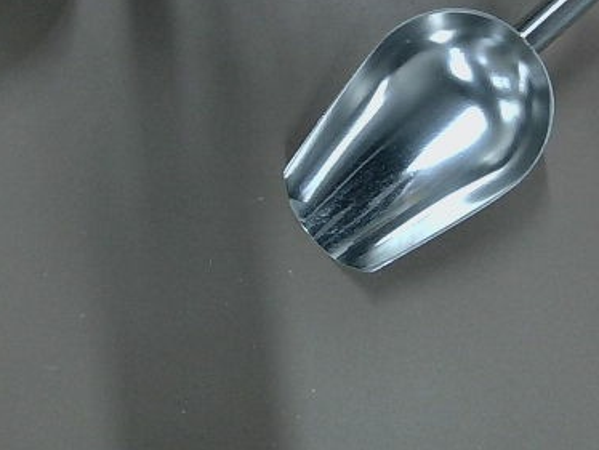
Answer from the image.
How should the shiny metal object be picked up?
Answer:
Grip it firmly by its handle and keep it level if there is anything in it.
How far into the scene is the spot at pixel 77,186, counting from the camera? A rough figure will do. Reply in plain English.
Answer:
Close to 41 cm.
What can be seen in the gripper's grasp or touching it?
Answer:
Nothing that can be seen
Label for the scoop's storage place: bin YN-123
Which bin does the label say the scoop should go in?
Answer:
Bin YN-123
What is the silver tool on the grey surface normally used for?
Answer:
It is used to pick up and move loose dry things such as ice, flour or grain.
